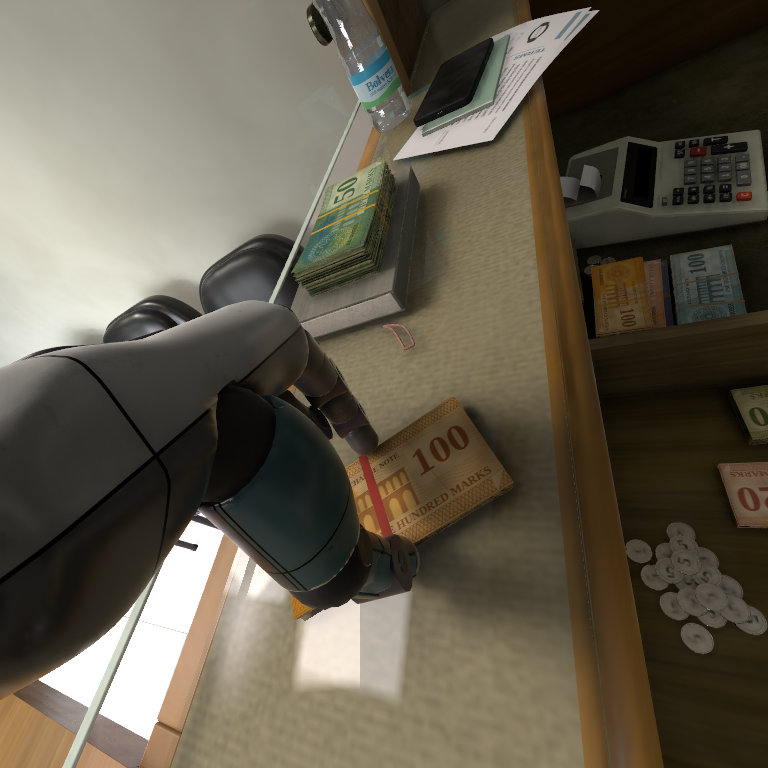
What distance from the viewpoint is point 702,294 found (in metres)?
0.496

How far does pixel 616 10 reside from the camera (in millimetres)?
783

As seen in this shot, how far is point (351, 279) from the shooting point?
32.2cm

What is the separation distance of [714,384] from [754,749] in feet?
1.118

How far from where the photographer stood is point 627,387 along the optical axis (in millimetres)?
482

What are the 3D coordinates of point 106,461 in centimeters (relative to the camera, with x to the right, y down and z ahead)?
(-4.7, 1.3, 6.4)

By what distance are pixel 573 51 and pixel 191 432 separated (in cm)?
117.4

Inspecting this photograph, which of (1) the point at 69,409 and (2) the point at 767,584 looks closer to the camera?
(1) the point at 69,409

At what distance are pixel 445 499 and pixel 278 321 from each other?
0.415 ft

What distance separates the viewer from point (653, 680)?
13.69 inches

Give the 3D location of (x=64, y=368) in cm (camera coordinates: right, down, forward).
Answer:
(-5.7, -0.3, 6.8)

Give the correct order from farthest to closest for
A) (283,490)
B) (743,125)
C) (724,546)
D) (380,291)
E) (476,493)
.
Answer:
1. (743,125)
2. (724,546)
3. (380,291)
4. (476,493)
5. (283,490)

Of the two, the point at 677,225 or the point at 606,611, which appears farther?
the point at 677,225

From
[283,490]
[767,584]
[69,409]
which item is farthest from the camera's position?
[767,584]

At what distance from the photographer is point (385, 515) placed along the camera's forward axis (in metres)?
0.211

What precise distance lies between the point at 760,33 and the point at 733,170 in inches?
19.02

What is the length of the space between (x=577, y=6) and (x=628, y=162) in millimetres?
442

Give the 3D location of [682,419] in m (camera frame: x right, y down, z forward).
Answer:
(0.357, 0.042, 0.451)

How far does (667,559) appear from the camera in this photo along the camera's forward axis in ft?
1.264

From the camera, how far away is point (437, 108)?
1.556 feet

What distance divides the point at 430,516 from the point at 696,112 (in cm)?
98.6

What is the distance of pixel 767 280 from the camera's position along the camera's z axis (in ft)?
1.633

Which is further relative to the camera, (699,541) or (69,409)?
(699,541)
